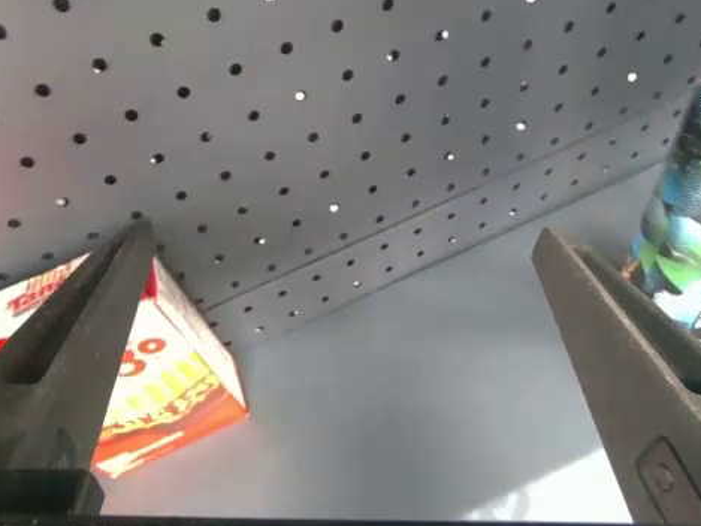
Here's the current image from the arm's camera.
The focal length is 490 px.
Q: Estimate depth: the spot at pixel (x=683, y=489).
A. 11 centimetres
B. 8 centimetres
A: B. 8 centimetres
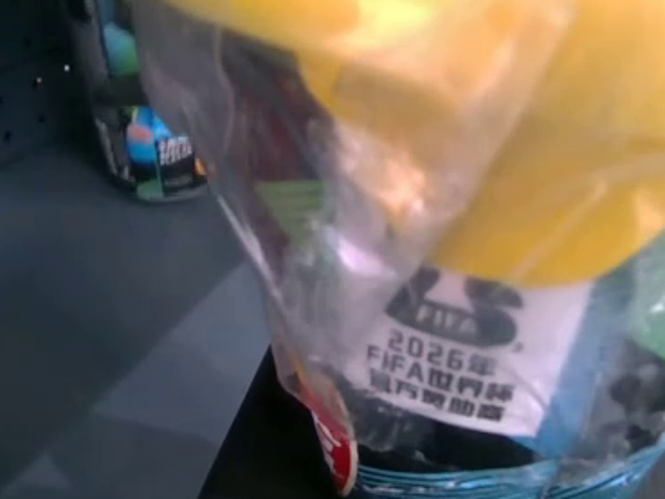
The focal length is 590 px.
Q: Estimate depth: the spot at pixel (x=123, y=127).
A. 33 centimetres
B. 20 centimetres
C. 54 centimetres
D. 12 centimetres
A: A. 33 centimetres
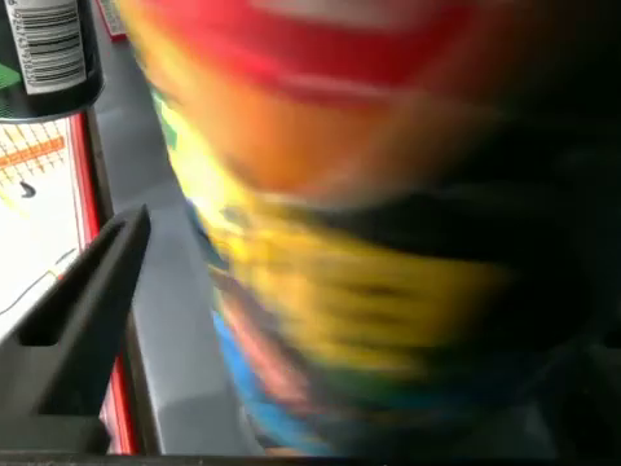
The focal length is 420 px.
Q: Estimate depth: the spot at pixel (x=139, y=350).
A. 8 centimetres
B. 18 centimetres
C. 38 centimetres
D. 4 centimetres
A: B. 18 centimetres
